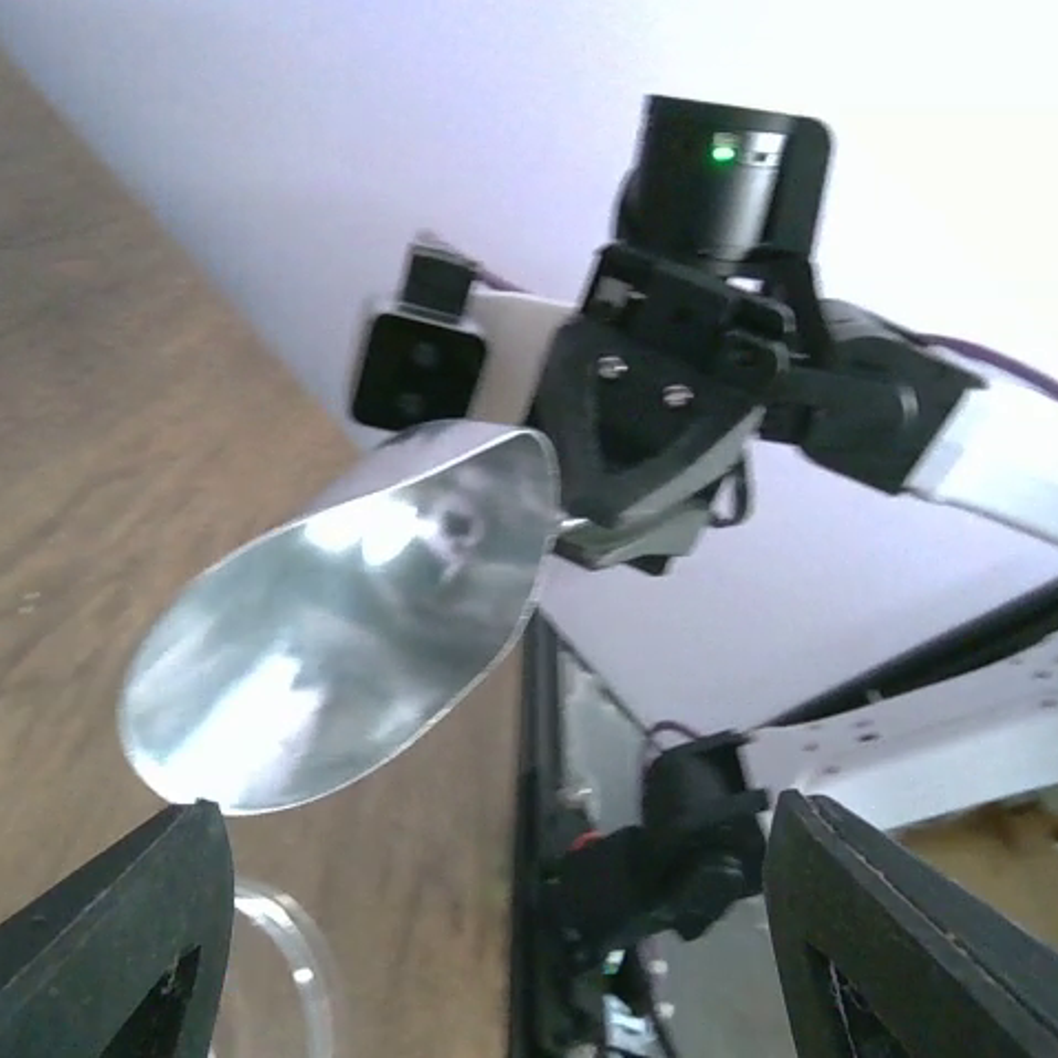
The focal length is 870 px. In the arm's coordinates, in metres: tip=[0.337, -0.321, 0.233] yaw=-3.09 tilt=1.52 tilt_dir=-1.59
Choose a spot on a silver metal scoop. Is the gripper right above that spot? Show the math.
Silver metal scoop: pixel (305, 659)
Going straight down, the gripper lands: left of the picture
Gap right in the picture ≈ -0.006 m, ignoring height (the point only appears right of the landing spot because of the viewpoint)
Gap up in the picture ≈ 0.059 m
Picture right, in the arm's axes = (cos(yaw), sin(yaw)) = (cos(-3.09), sin(-3.09)) = (-0.999, -0.052)
Picture up, in the arm's axes = (-sin(yaw), cos(yaw)) = (0.052, -0.999)
Move = gap right × picture right + gap up × picture up = -0.006 × (-0.999, -0.052) + 0.059 × (0.052, -0.999) = (0.009, -0.059) m
Target = tip + move = (0.337, -0.321) + (0.009, -0.059) = (0.346, -0.380) m
Distance to move = √(0.009² + (-0.059)²) = 0.060 m
Lined up (within 0.02 m)? 0.060 ≥ 0.02, so no
